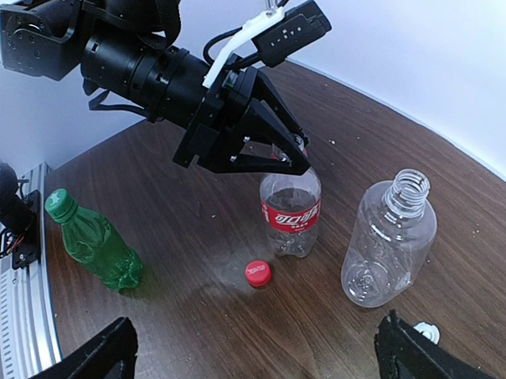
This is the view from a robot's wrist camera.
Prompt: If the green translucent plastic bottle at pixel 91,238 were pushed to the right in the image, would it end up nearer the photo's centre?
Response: Yes

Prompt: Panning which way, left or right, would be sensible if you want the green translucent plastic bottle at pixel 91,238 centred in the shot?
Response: Left

